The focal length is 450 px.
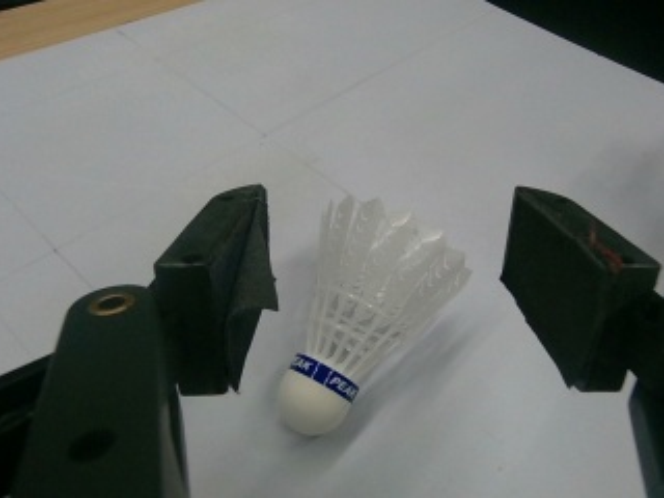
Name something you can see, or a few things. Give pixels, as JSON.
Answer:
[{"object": "blue band", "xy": [324, 376]}]

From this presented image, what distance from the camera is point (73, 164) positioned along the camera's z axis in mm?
236

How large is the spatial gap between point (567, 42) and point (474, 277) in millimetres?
275

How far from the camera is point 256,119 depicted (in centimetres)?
27.1

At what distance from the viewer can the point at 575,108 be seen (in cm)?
30.4

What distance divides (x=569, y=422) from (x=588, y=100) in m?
0.243

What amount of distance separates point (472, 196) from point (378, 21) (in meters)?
0.194

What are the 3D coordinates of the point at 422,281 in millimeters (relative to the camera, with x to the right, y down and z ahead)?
(31, 11, 153)

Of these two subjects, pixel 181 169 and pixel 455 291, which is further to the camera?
pixel 181 169

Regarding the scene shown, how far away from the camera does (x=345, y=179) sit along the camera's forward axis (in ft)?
0.805

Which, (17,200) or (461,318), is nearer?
(461,318)

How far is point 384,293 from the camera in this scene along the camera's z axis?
0.499ft

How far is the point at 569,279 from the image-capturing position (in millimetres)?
68

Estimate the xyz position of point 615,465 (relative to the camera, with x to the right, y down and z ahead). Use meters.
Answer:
(0.107, 0.082, 0.161)

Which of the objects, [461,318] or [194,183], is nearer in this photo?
[461,318]

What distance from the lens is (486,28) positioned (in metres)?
0.368

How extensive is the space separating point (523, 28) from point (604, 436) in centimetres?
33.9

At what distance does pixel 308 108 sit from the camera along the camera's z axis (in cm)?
28.2
